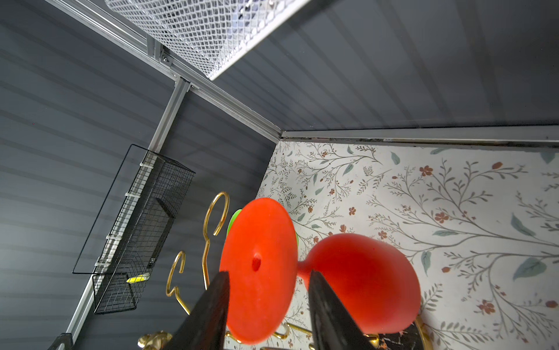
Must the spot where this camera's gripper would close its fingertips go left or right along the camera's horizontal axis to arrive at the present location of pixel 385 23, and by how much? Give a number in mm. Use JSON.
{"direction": "right", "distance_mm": 136}

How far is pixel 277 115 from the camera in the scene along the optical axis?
2.174 feet

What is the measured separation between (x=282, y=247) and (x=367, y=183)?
0.360m

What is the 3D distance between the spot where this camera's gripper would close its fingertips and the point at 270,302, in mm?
14

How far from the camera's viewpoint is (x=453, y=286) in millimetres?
261

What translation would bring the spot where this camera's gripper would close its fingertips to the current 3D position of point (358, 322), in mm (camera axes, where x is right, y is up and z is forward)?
(64, -50, 44)

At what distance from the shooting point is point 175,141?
63.3 centimetres

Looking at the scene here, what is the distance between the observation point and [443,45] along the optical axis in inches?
8.81

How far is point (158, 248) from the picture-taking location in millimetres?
513

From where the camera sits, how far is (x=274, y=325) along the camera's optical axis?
0.093 meters

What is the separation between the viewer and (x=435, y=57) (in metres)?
0.240

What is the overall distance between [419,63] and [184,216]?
708mm

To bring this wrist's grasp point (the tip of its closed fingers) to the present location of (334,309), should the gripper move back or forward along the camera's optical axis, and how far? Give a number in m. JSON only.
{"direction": "back", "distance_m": 0.024}

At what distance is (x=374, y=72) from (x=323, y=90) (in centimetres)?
11.9

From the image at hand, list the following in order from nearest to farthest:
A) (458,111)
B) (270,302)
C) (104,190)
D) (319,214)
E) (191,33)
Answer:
1. (270,302)
2. (191,33)
3. (458,111)
4. (319,214)
5. (104,190)

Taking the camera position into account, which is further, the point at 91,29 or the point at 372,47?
the point at 91,29

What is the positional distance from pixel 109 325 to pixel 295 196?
2.278 ft

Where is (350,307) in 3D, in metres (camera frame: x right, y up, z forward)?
(0.057, -0.089, 0.137)

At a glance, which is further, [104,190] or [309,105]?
[104,190]

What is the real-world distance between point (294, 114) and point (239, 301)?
53.7 cm

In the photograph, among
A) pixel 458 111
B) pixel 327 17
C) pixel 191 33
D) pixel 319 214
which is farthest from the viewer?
pixel 319 214

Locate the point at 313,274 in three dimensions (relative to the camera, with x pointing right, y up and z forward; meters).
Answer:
(0.021, -0.046, 0.092)

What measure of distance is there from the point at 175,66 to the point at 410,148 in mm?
635

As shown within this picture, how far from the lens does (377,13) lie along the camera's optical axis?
0.220 meters

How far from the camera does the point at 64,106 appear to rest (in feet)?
1.623

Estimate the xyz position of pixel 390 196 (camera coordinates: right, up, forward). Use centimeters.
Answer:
(22.6, -4.5, 36.5)

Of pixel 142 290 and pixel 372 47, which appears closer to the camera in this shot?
pixel 372 47
